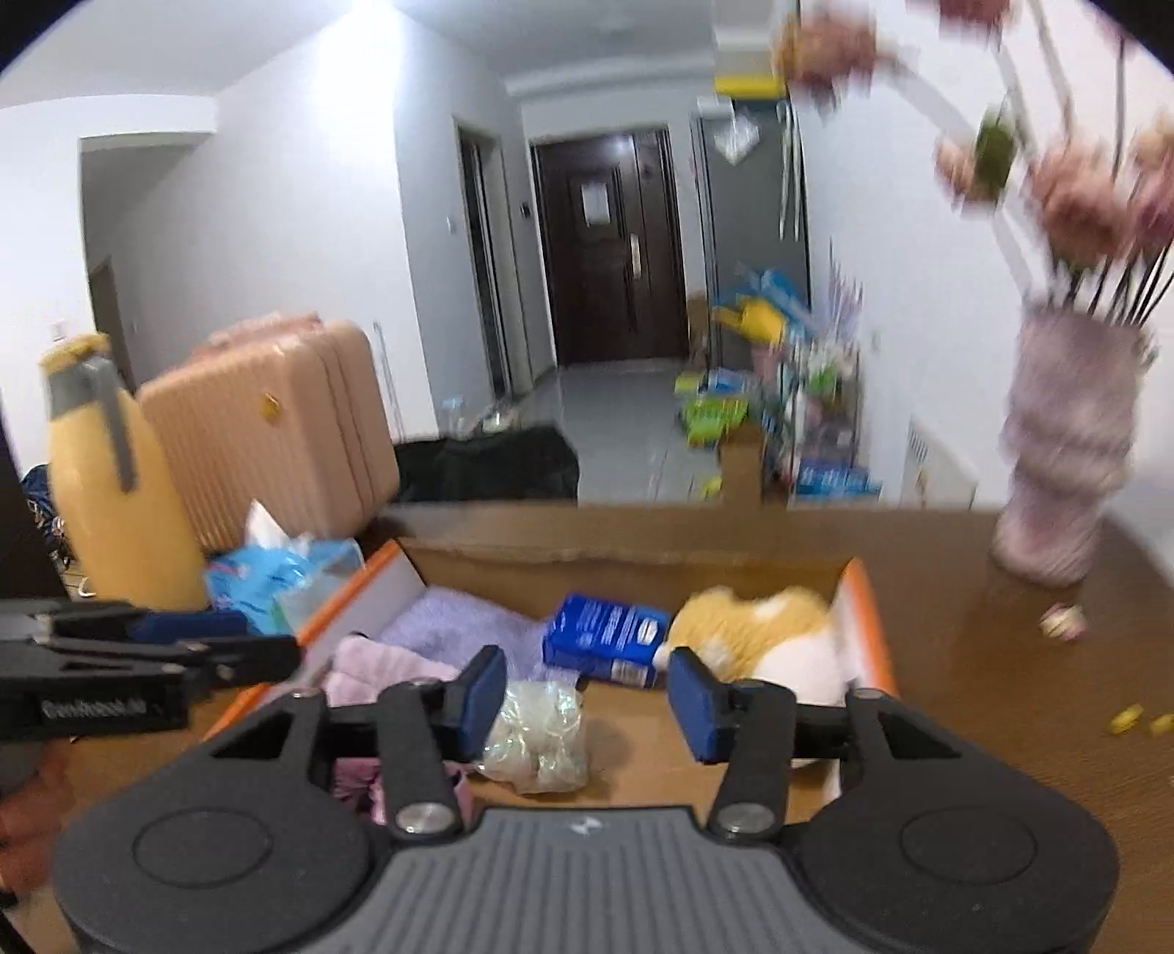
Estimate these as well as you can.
Work out the camera-relative left/right, up/down and forward/back move that takes the blue packet located at column 604, row 638 to the spot where the cardboard box located at column 624, row 565 is. [centimeters] Count right and down and forward as positive. Answer in JSON. Answer: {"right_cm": 1.3, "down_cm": -4.5, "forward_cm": 1.9}
Is the blue packet narrow enough for the robot's fingers, which open to 4.4cm? Answer in JSON. Answer: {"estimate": false}
